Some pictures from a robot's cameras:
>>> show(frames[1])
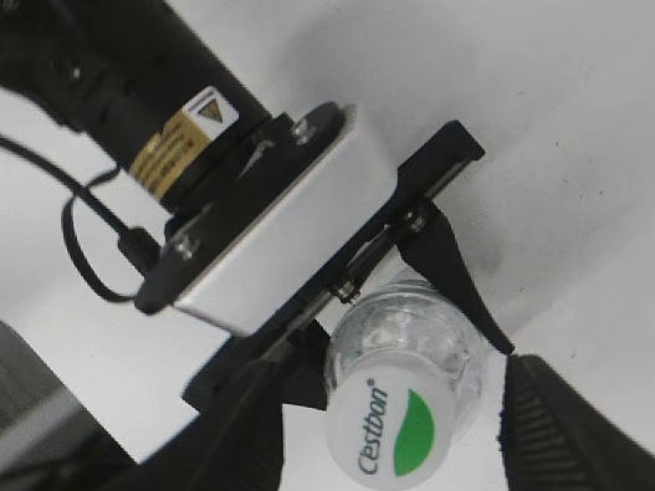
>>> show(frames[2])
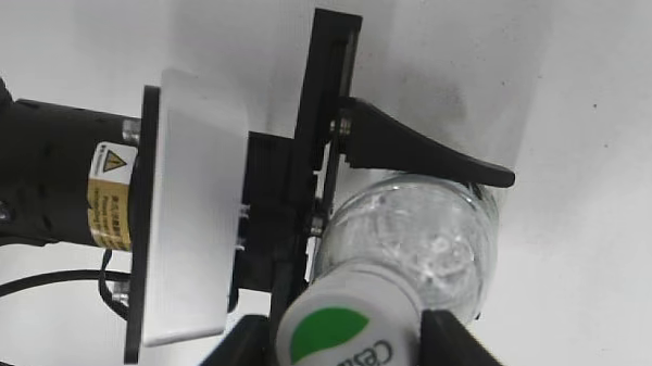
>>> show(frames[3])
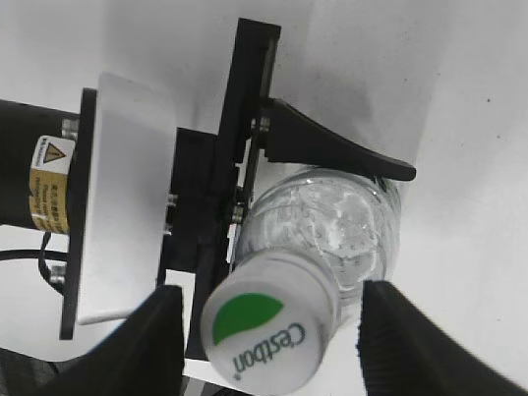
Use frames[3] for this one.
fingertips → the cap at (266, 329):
5 mm
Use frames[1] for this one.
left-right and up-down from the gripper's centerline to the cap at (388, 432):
1 mm left, 32 mm down
